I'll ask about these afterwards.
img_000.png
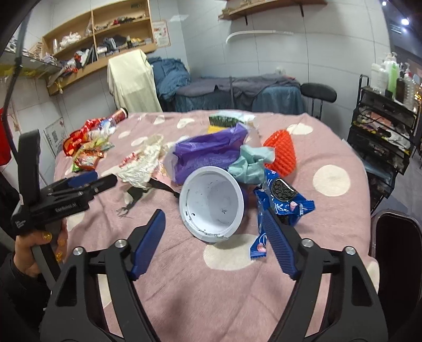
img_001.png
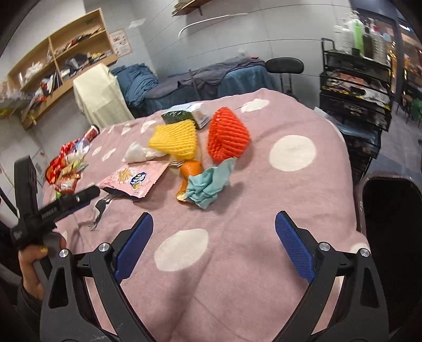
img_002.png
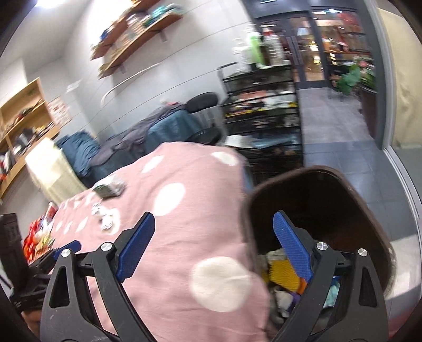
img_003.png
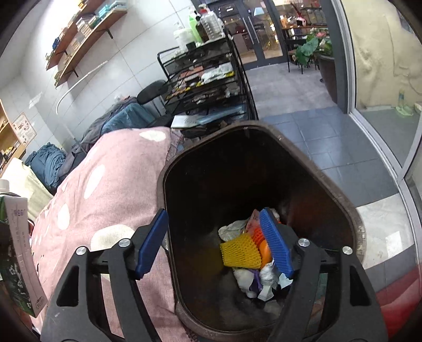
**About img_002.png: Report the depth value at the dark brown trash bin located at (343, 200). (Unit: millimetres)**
229 millimeters.

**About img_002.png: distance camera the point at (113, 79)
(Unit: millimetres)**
1491 millimeters.

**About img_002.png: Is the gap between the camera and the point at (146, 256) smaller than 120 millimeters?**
No.

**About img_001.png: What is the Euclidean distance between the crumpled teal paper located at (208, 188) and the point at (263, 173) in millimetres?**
75 millimeters.

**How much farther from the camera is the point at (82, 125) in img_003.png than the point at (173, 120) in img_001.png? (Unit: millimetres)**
1228 millimeters.

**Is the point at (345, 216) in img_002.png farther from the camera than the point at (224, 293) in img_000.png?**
Yes.

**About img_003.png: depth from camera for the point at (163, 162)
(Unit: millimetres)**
312 millimeters.

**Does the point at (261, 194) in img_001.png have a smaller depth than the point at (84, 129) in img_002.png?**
Yes.

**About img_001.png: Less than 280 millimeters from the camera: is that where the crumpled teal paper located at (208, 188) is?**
Yes.

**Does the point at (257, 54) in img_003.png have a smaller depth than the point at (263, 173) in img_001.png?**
No.

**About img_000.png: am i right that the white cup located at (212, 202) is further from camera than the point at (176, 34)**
No.

